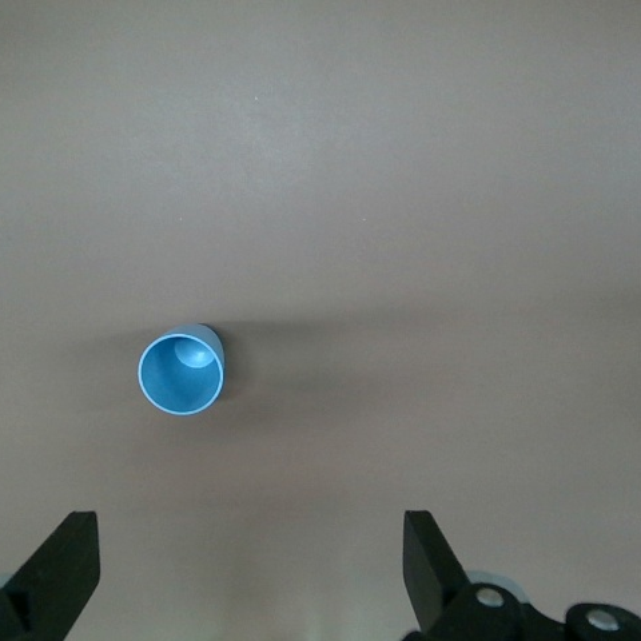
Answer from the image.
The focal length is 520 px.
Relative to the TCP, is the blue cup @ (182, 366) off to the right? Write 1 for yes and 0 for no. 0
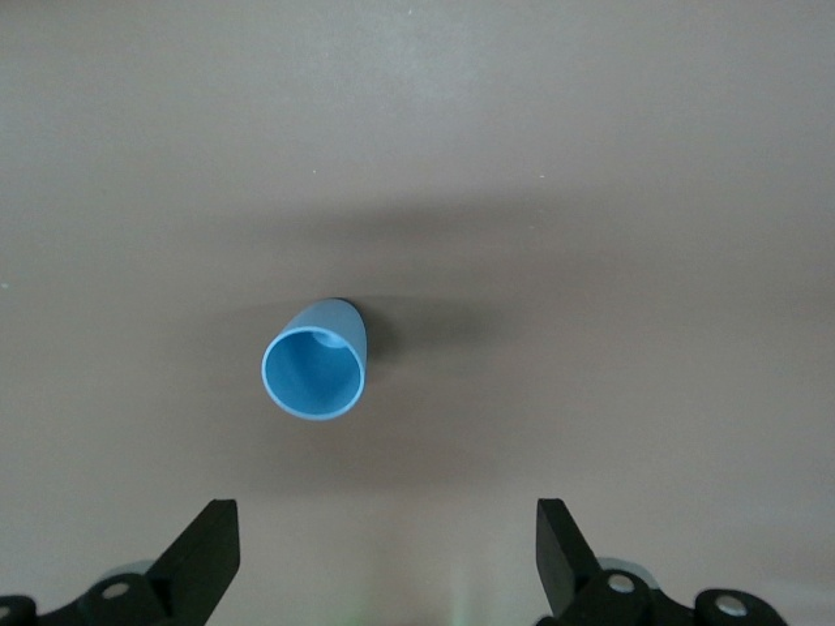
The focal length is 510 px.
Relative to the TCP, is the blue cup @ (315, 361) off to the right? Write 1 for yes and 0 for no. 0
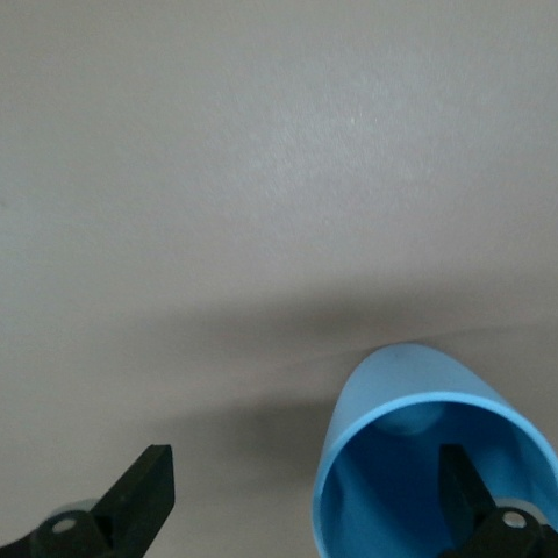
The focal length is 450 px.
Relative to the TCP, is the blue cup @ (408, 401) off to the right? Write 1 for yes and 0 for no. 1
